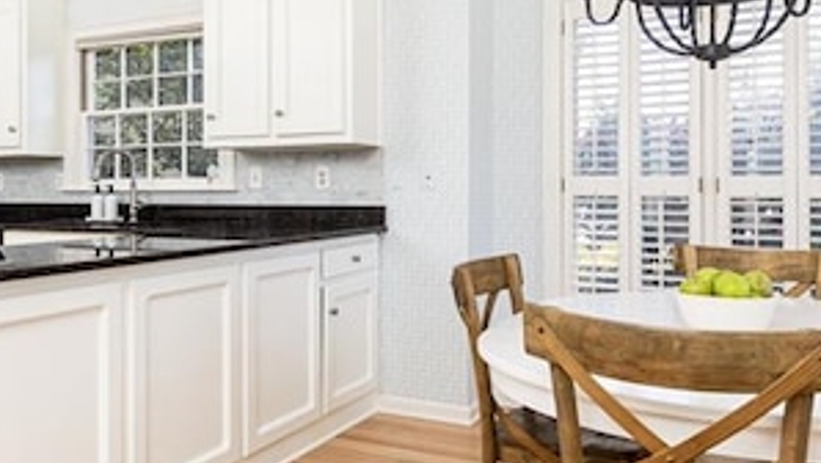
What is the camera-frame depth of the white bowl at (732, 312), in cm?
187.0
